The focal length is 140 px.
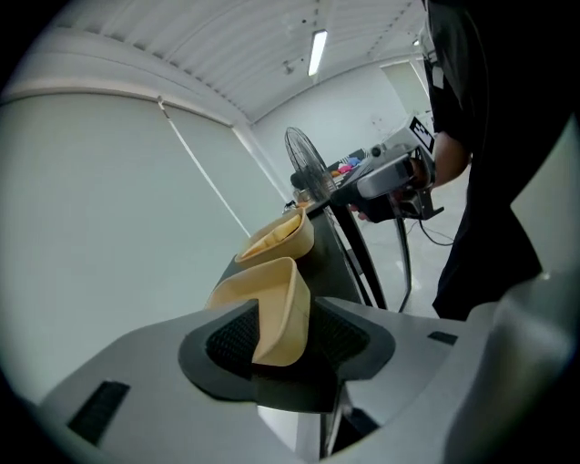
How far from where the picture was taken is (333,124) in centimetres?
280.6

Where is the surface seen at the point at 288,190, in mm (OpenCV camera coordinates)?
(-38, -879, 2871)

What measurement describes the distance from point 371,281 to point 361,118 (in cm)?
401.5

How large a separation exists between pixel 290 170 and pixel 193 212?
3.08m

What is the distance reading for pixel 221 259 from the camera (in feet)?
2.76

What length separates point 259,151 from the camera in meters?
2.44

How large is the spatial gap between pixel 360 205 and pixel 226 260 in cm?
88.7

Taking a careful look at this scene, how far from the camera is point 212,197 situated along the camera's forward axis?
101.6 cm

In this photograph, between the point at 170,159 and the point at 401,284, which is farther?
the point at 401,284

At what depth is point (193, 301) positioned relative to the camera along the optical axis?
0.55m

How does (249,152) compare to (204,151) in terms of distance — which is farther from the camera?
(249,152)

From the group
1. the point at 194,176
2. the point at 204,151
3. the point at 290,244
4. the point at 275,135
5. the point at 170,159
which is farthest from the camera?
the point at 275,135

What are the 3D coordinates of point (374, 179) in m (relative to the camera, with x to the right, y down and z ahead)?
(0.097, -0.060, 0.138)

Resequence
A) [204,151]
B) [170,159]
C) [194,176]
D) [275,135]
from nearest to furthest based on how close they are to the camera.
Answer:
[170,159]
[194,176]
[204,151]
[275,135]

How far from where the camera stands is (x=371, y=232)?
1662mm

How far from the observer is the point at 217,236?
0.89 meters

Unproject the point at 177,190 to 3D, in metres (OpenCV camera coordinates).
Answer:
(-0.722, -0.270, 0.712)

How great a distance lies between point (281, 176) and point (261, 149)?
690mm

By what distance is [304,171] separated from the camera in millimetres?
1003

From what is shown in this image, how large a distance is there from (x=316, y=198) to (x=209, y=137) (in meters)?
1.52

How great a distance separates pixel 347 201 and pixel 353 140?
3867 millimetres

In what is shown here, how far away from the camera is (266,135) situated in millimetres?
3033

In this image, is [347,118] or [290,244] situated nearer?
[290,244]
